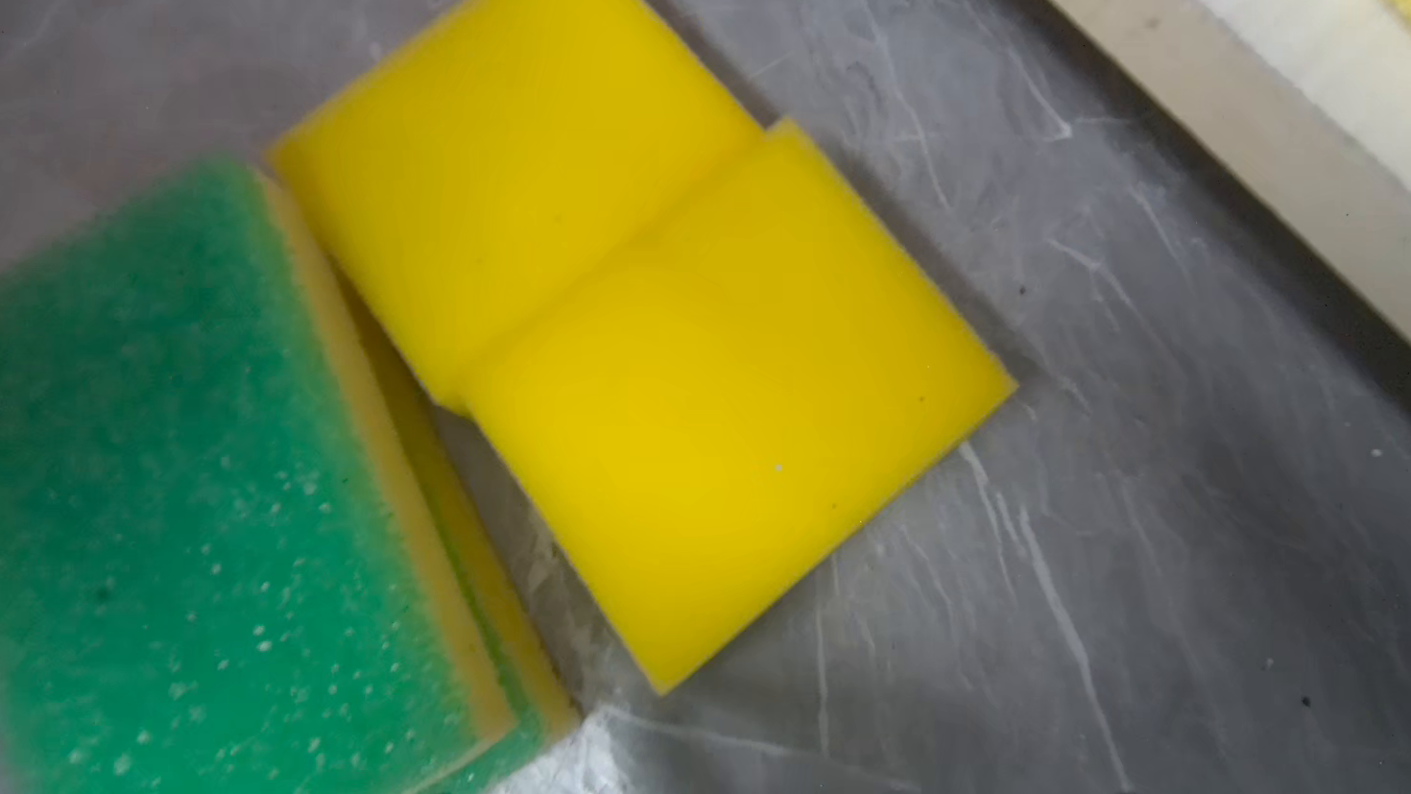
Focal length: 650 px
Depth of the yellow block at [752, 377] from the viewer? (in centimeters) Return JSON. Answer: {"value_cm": 12.2}
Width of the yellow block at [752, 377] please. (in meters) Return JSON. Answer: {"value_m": 0.082}
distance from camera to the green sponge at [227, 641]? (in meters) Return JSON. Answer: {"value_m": 0.104}
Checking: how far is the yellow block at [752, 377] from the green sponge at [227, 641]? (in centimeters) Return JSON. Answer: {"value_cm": 9.5}
